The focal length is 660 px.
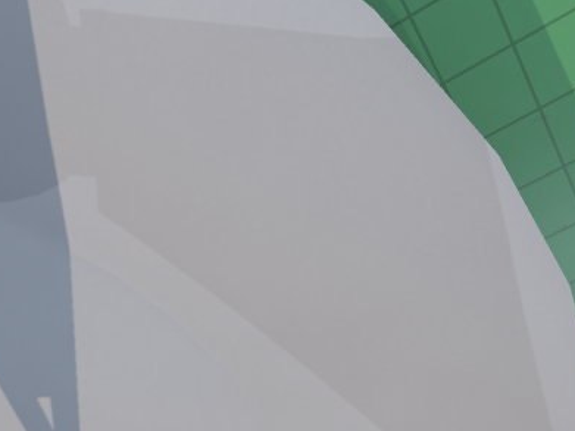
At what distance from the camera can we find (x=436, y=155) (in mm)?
79

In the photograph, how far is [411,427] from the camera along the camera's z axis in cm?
10.8

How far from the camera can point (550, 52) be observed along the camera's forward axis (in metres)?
0.091

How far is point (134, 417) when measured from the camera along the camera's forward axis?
116mm

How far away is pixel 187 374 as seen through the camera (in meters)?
0.112

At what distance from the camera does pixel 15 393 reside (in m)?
0.114

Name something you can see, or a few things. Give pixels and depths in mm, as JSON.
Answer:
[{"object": "plate", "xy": [163, 274], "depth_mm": 100}]

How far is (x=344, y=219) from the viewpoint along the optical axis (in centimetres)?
8.7

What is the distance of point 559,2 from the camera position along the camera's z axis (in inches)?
3.45
